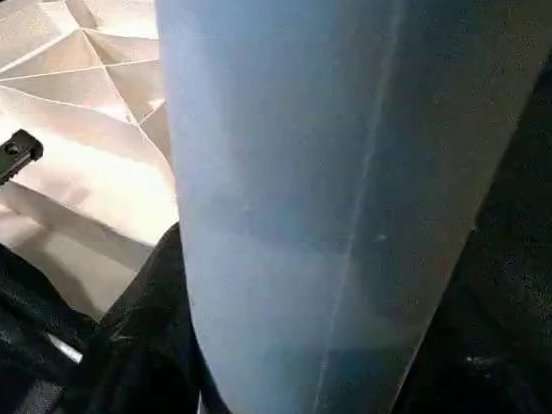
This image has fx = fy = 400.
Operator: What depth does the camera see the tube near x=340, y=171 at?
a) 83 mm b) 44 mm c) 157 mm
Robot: b) 44 mm
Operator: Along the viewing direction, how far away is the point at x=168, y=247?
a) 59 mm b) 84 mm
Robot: b) 84 mm
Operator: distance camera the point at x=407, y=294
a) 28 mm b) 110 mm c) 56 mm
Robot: c) 56 mm
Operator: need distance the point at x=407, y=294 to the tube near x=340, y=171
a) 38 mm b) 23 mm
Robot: b) 23 mm
